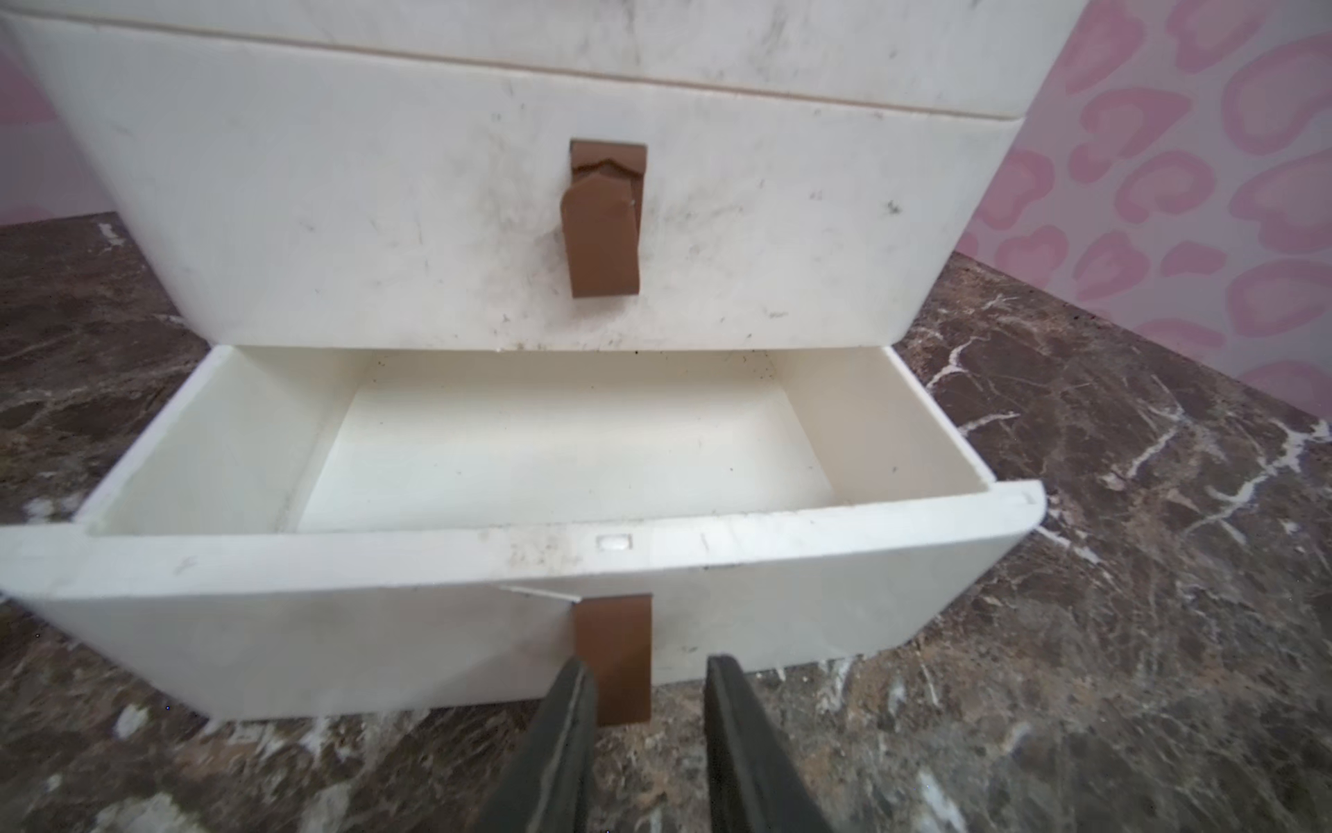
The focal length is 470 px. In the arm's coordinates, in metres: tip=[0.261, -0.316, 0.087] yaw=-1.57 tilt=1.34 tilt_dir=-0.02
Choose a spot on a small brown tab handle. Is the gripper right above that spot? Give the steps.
Small brown tab handle: pixel (603, 198)
Going straight down, the gripper lands at: (639, 730)
Error right in the image: about -0.018 m
Error up in the image: about 0.088 m
Image right, in the arm's axes = (cos(yaw), sin(yaw)) = (cos(-1.57), sin(-1.57)) = (0.001, -1.000)
Image up, in the arm's axes = (-sin(yaw), cos(yaw)) = (1.000, 0.001)
Move = error right * image right + error up * image up = -0.018 * (0.001, -1.000) + 0.088 * (1.000, 0.001) = (0.088, 0.018) m
Target = tip + move = (0.261, -0.316) + (0.088, 0.018) = (0.349, -0.298) m
Distance to move = sqrt(0.088^2 + 0.018^2) = 0.090 m
Lined up (within 0.02 m)? 0.090 >= 0.02, so no
